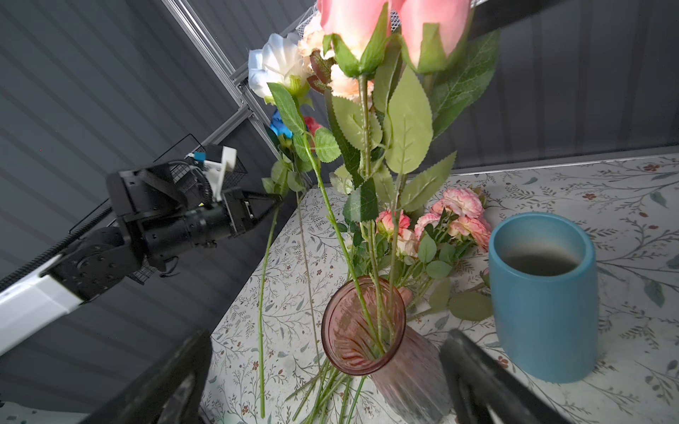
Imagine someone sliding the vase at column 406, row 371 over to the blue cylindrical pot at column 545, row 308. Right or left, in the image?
right
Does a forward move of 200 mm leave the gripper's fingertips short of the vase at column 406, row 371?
nope
